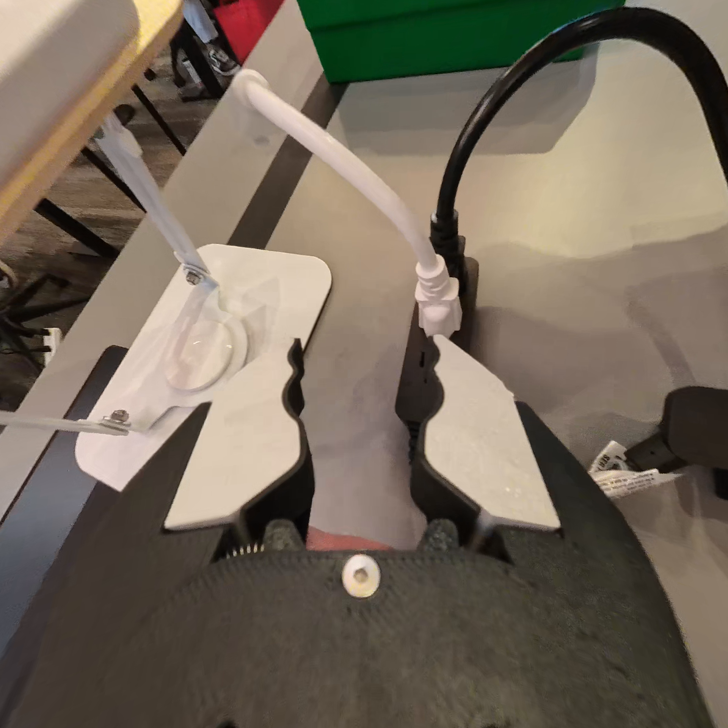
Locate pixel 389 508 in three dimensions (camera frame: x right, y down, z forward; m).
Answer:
(0.016, 0.088, 0.186)

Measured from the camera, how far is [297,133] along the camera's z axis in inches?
4.54

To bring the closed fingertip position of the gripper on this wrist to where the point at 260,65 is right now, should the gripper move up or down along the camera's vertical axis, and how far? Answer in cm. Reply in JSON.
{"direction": "up", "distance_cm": 40.7}

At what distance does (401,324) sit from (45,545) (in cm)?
31.6

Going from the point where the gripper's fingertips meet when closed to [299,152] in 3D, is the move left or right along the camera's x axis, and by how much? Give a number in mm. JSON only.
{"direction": "left", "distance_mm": 71}

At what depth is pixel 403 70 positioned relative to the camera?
0.332 m

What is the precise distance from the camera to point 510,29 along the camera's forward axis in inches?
10.91

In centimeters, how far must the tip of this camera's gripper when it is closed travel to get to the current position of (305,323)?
11.5

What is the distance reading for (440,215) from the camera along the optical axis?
15.3 cm

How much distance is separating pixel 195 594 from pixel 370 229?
0.897ft

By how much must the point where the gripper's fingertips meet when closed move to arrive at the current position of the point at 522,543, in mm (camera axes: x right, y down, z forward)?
(29, 44, -85)

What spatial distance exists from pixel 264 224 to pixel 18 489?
1.030 feet

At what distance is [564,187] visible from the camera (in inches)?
9.42

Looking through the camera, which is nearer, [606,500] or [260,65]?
[606,500]

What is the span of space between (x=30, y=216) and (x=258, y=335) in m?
2.824

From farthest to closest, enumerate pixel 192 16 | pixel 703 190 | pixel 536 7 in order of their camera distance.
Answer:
pixel 192 16, pixel 536 7, pixel 703 190

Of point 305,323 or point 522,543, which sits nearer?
point 522,543

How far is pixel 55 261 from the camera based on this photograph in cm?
170.5

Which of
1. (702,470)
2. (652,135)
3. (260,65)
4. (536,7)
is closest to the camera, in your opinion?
(702,470)

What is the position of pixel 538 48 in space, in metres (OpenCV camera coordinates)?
(0.065, -0.118, 0.115)

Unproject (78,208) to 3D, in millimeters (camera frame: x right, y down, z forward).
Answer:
(-1742, -949, 1863)

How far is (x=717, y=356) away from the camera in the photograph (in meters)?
0.174

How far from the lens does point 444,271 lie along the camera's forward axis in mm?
149

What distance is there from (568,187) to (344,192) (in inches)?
7.46

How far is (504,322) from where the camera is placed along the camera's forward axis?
8.31 inches

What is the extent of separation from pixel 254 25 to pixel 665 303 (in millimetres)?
2724

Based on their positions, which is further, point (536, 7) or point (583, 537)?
point (536, 7)
